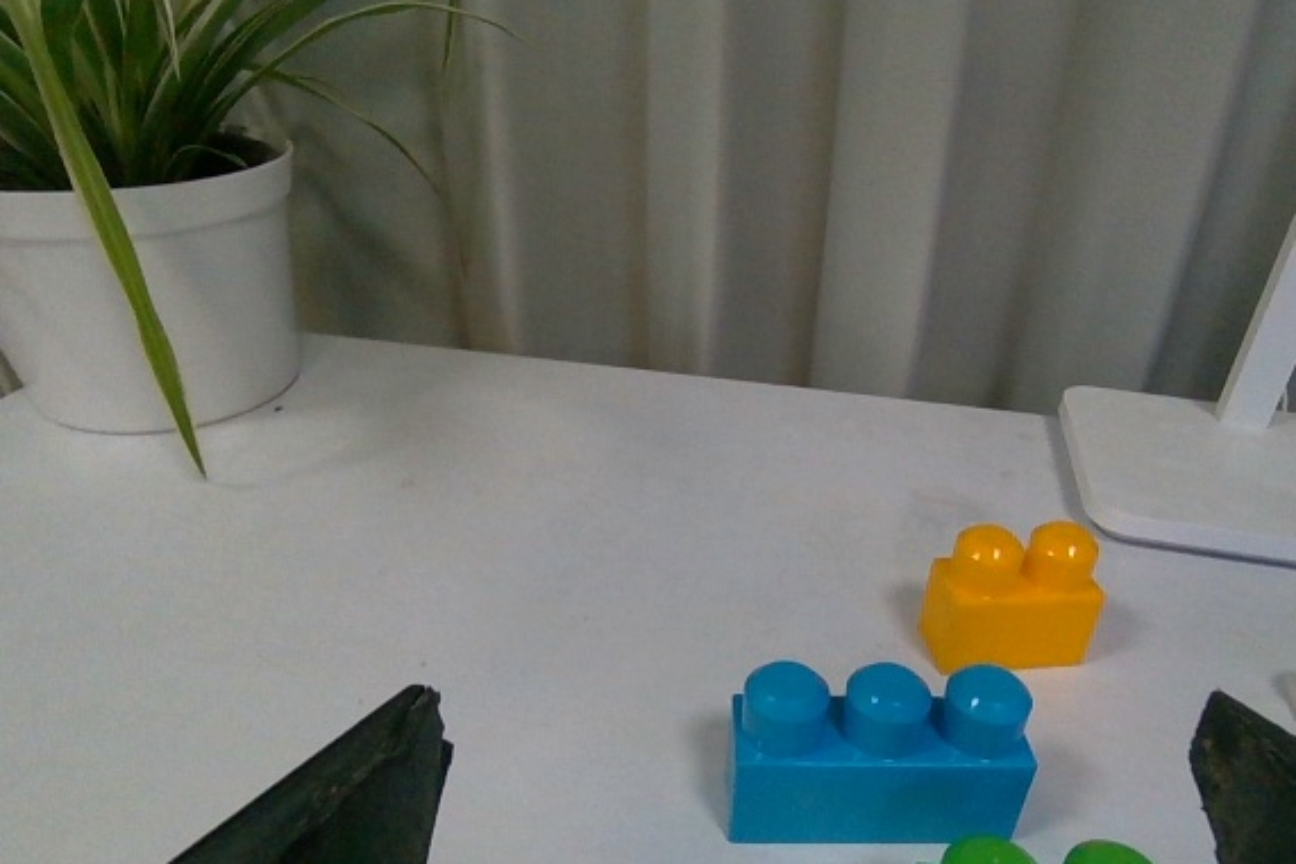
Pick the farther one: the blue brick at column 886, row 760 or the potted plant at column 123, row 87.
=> the potted plant
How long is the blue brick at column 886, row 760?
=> about 9 centimeters
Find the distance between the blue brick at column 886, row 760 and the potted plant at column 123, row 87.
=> about 49 centimeters
